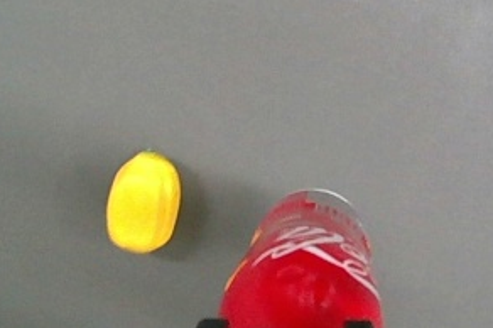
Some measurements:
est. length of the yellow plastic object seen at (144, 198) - 7.7 cm
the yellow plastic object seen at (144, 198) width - 5.2 cm
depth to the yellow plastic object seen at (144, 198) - 49.3 cm
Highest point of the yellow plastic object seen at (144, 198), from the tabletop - 4.1 cm
